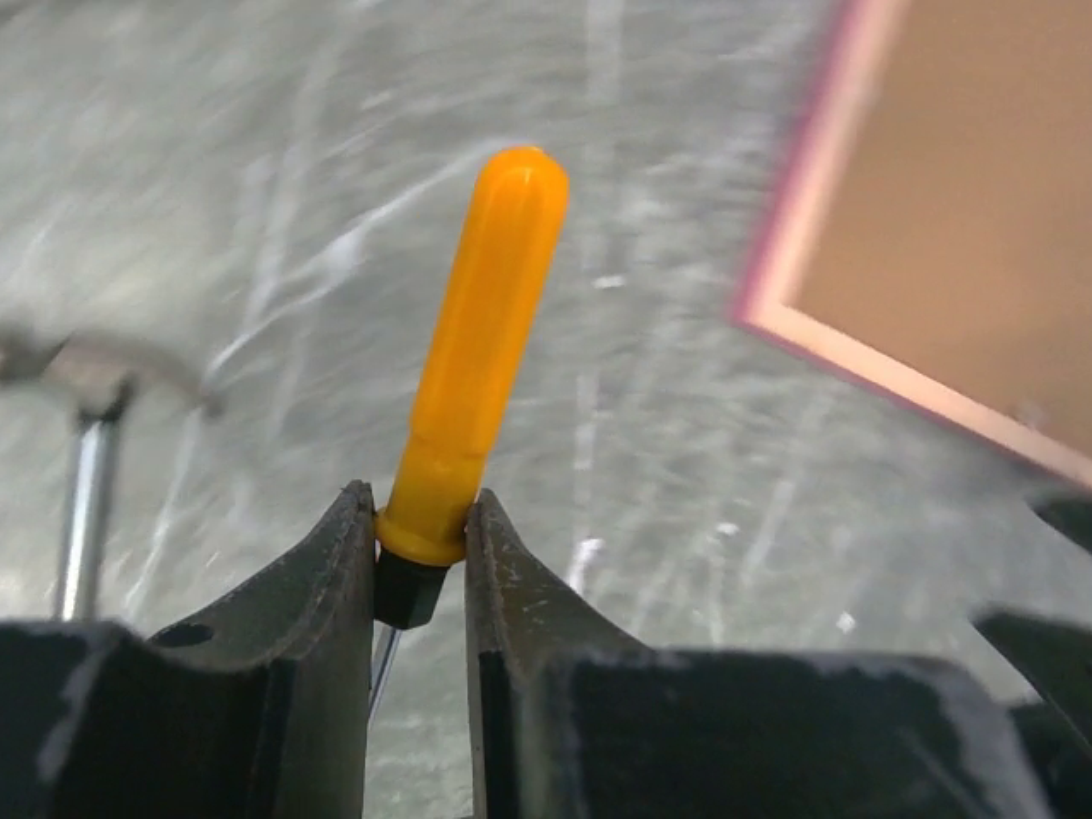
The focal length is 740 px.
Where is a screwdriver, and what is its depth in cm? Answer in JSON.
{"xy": [517, 197], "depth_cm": 11.5}
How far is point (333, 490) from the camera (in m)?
0.308
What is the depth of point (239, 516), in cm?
29.6
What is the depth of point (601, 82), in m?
0.320
